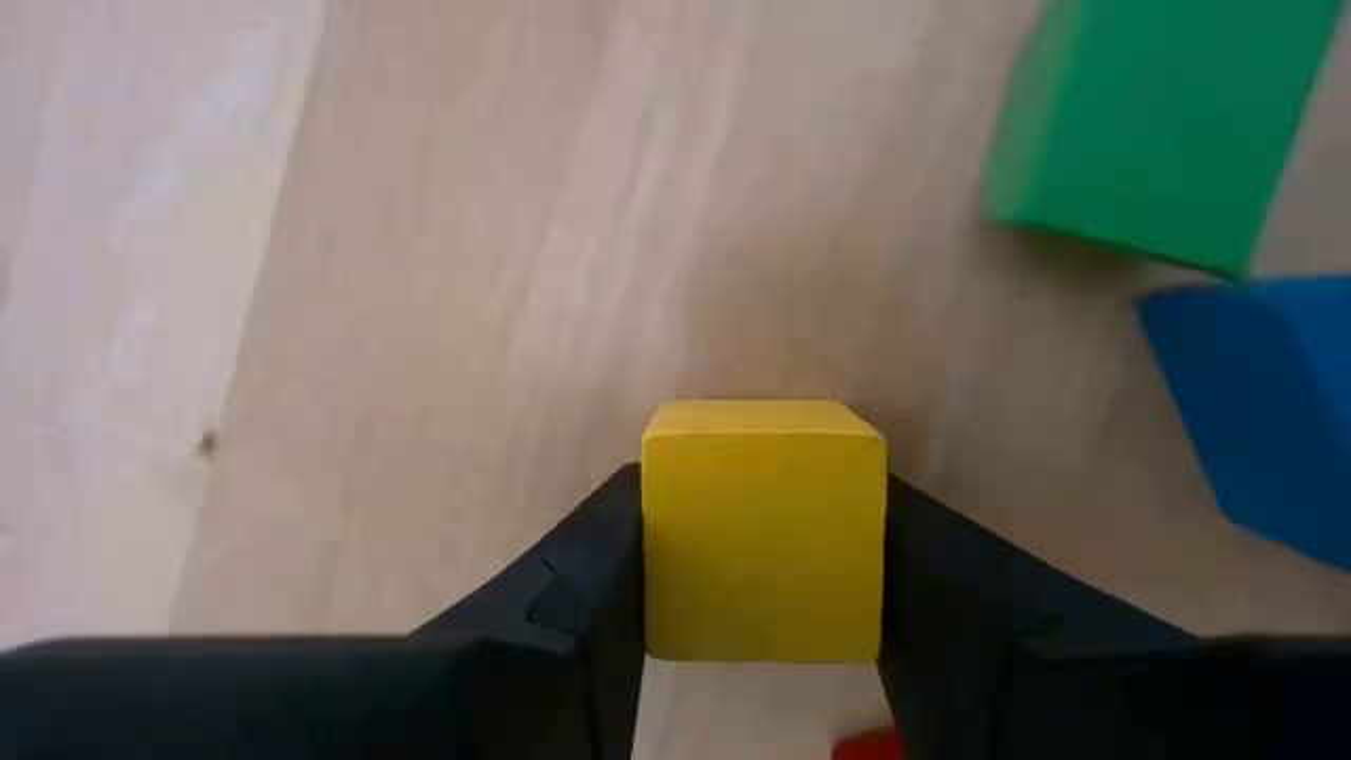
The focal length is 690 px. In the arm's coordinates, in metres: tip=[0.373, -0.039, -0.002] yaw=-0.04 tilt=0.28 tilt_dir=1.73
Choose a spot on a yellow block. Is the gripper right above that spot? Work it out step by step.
Yellow block: at (763, 526)
Where the gripper would land: (744, 505)
Offset right in the picture ~ 0.002 m
Offset up in the picture ~ 0.004 m
Picture right, in the arm's axes = (cos(yaw), sin(yaw)) = (cos(-0.04), sin(-0.04)) = (0.999, -0.040)
Picture up, in the arm's axes = (-sin(yaw), cos(yaw)) = (0.040, 0.999)
Move = offset right * picture right + offset up * picture up = 0.002 * (0.999, -0.040) + 0.004 * (0.040, 0.999) = (0.002, 0.004) m
Goal = tip + move = (0.373, -0.039) + (0.002, 0.004) = (0.375, -0.035) m
Distance to move = sqrt(0.002**2 + 0.004**2) = 0.004 m
Lined up (within 0.02 m)? 0.004 < 0.02, so yes
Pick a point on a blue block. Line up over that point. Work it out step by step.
Blue block: at (1267, 412)
Where the gripper would land: (744, 505)
Offset right in the picture ~ 0.064 m
Offset up in the picture ~ 0.018 m
Picture right, in the arm's axes = (cos(yaw), sin(yaw)) = (cos(-0.04), sin(-0.04)) = (0.999, -0.040)
Picture up, in the arm's axes = (-sin(yaw), cos(yaw)) = (0.040, 0.999)
Move = offset right * picture right + offset up * picture up = 0.064 * (0.999, -0.040) + 0.018 * (0.040, 0.999) = (0.065, 0.015) m
Goal = tip + move = (0.373, -0.039) + (0.065, 0.015) = (0.438, -0.024) m
Distance to move = sqrt(0.065**2 + 0.015**2) = 0.067 m
Lined up before the move (within 0.02 m)? 0.067 >= 0.02, so no
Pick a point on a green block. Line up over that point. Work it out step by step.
Green block: at (1151, 127)
Where the gripper would land: (744, 505)
Offset right in the picture ~ 0.047 m
Offset up in the picture ~ 0.051 m
Picture right, in the arm's axes = (cos(yaw), sin(yaw)) = (cos(-0.04), sin(-0.04)) = (0.999, -0.040)
Picture up, in the arm's axes = (-sin(yaw), cos(yaw)) = (0.040, 0.999)
Move = offset right * picture right + offset up * picture up = 0.047 * (0.999, -0.040) + 0.051 * (0.040, 0.999) = (0.049, 0.049) m
Goal = tip + move = (0.373, -0.039) + (0.049, 0.049) = (0.422, 0.010) m
Distance to move = sqrt(0.049**2 + 0.049**2) = 0.069 m
Lined up before the move (within 0.02 m)? 0.069 >= 0.02, so no
